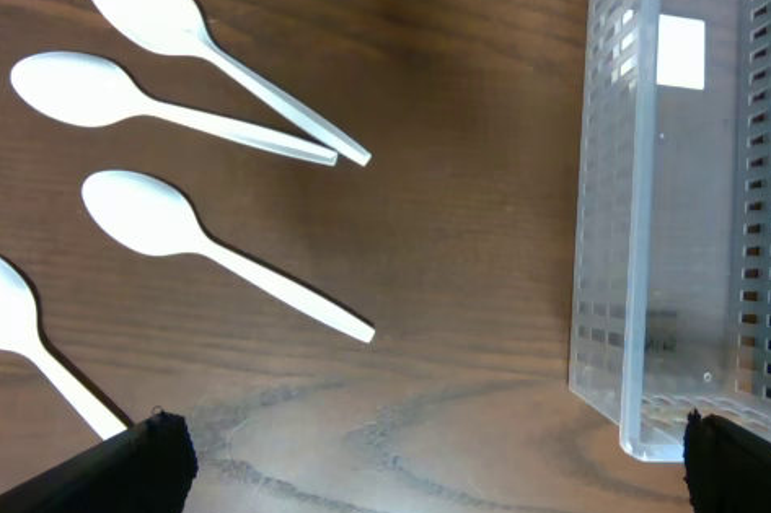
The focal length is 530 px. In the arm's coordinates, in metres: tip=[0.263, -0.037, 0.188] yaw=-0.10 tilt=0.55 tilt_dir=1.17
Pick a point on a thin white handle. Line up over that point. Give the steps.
Thin white handle: at (277, 285)
Where the gripper would land: (365, 342)
Gap right in the image ≈ -0.047 m
Gap up in the image ≈ 0.030 m
Image right, in the arm's axes = (cos(yaw), sin(yaw)) = (cos(-0.10), sin(-0.10)) = (0.995, -0.100)
Image up, in the arm's axes = (-sin(yaw), cos(yaw)) = (0.100, 0.995)
Move = gap right × image right + gap up × image up = -0.047 × (0.995, -0.100) + 0.030 × (0.100, 0.995) = (-0.044, 0.035) m
Goal = tip + move = (0.263, -0.037) + (-0.044, 0.035) = (0.219, -0.002) m
Distance to move = √((-0.044)² + 0.035²) = 0.056 m
Lined up to begin with (within 0.02 m)? 0.056 ≥ 0.02, so no
